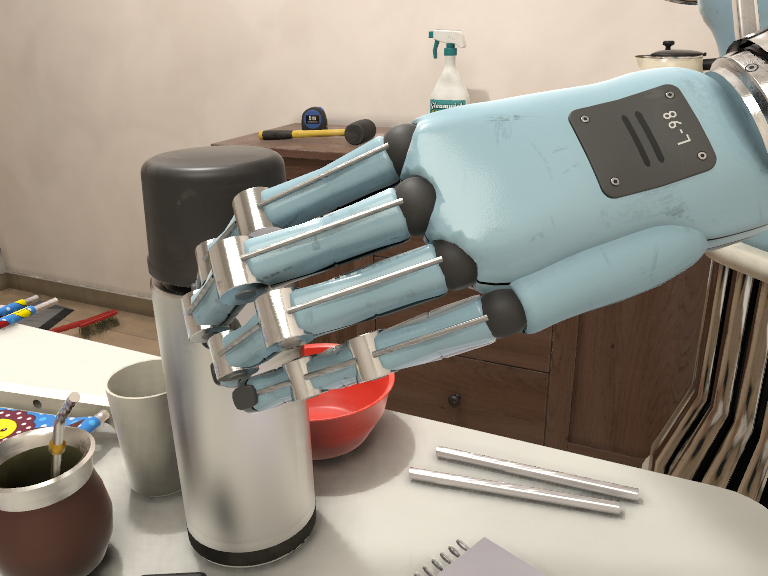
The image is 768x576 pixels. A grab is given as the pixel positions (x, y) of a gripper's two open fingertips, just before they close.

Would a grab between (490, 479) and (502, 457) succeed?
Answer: Yes

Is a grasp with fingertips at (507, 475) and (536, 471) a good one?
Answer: No

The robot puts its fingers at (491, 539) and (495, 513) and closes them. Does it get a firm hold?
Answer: No

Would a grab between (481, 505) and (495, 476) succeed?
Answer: Yes

